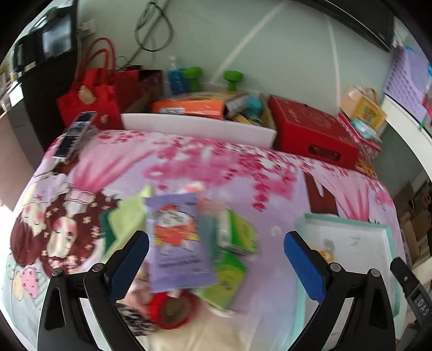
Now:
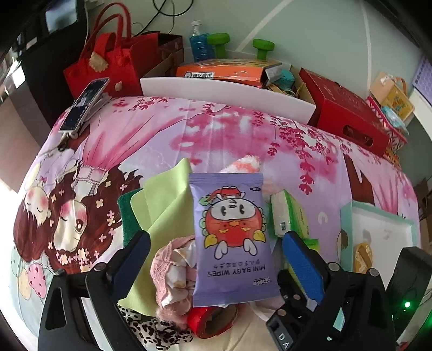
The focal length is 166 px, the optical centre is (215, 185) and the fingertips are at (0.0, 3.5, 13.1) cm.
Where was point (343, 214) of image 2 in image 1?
[298, 226]
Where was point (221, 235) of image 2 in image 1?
[165, 238]
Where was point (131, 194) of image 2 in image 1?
[108, 212]
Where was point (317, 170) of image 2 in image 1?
[272, 189]
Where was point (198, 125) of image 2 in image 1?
[166, 157]
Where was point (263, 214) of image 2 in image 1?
[196, 221]
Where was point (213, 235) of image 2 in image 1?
[159, 238]
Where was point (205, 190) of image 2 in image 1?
[154, 207]
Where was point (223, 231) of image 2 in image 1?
[166, 235]
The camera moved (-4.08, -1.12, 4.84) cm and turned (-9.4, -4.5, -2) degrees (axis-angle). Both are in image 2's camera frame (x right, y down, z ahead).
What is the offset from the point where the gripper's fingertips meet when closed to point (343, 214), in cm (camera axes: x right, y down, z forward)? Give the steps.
Match in image 1: (298, 226)
Lens distortion: too large to triangulate
Estimated depth ≈ 19.6 cm
Right of the camera ≈ 19.7 cm
Down from the camera ≈ 4.4 cm
Offset = (right, down, depth) − fingertips = (19.7, 4.4, 19.6) − (0.0, 3.5, 13.1) = (19.7, 0.9, 6.5) cm
Is that point where the fingertips would close? no
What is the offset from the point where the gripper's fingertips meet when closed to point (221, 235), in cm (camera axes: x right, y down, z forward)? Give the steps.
Match in image 1: (165, 238)
Lens distortion: too large to triangulate
Estimated depth ≈ 11.1 cm
Right of the camera = (x − centre x) × depth / focal length = (221 − 215) × 11.1 / 166 = 0.4 cm
Down from the camera = (y − centre y) × depth / focal length = (235 − 185) × 11.1 / 166 = 3.3 cm
Offset = (right, down, depth) − fingertips = (0.4, 3.3, 11.1) − (0.0, 3.5, 13.1) = (0.4, -0.2, -2.0) cm
Is that point where the fingertips would close? yes
